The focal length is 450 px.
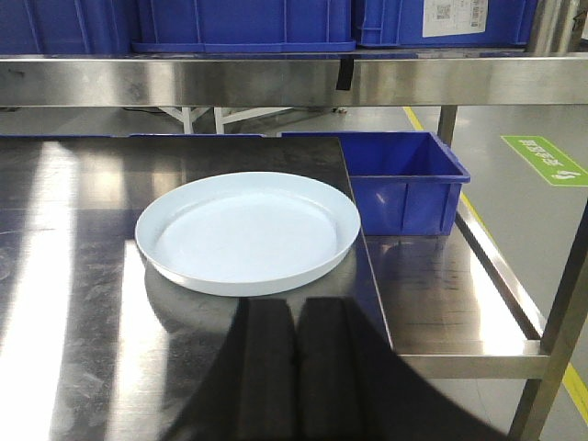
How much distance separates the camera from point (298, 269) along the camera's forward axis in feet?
1.153

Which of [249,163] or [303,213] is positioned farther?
[249,163]

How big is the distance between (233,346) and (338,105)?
0.534m

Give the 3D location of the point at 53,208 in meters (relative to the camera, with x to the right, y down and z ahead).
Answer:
(-0.236, 0.003, 0.453)

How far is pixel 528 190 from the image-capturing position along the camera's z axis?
7.205 feet

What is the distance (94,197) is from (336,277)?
0.278 metres

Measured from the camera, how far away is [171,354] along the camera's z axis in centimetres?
28.1

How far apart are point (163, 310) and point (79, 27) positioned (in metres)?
0.514

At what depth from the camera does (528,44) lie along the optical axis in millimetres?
636

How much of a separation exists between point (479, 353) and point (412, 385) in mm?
841

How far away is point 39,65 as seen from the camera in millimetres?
586

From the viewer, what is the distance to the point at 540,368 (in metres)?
0.828

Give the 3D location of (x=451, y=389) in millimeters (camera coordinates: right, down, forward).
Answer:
(436, 510, 1279)

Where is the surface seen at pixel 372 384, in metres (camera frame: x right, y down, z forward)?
(0.013, 0.031, 0.079)

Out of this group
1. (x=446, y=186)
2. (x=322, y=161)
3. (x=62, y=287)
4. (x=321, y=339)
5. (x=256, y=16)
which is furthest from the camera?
(x=446, y=186)

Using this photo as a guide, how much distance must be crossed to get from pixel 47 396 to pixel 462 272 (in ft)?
3.177

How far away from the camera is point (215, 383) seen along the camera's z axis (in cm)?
8.3

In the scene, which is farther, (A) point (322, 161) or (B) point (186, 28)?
(B) point (186, 28)

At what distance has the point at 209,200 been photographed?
449 mm

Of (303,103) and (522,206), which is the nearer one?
(303,103)

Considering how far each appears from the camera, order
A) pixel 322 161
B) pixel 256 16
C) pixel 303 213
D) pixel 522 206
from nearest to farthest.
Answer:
pixel 303 213
pixel 322 161
pixel 256 16
pixel 522 206

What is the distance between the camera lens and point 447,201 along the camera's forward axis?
110.1cm

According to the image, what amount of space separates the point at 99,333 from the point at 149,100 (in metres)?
0.379
